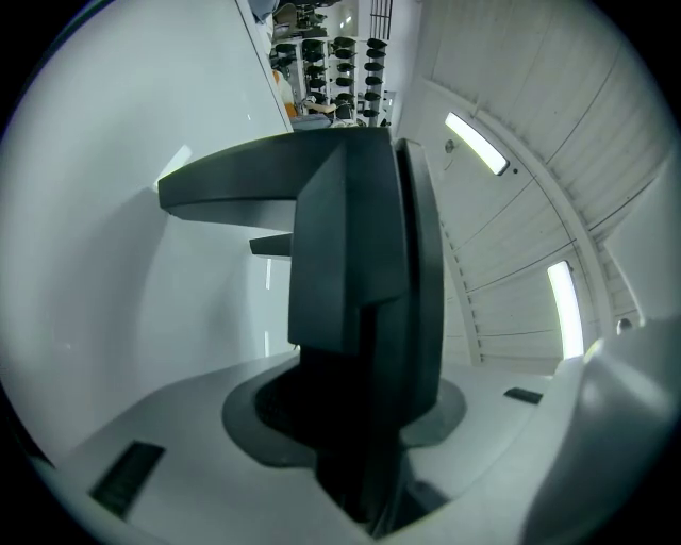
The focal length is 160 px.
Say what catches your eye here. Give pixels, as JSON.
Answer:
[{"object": "dark telephone handset", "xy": [362, 278]}]

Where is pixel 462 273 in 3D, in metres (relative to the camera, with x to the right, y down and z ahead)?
(2.025, 0.016, 2.333)

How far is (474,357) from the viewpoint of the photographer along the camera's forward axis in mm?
1936

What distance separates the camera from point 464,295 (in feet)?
7.389

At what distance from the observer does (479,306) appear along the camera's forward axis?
1981mm

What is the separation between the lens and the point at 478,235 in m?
1.878

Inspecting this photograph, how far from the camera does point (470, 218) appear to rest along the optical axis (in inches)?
76.92

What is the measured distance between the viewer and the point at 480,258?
6.217 ft

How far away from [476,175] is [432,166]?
115.0 centimetres

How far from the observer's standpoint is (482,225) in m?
1.757

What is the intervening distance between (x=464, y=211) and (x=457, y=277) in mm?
1076

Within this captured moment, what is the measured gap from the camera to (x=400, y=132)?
294.3cm

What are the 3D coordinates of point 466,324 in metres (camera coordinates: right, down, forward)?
(1.988, 0.830, 2.118)
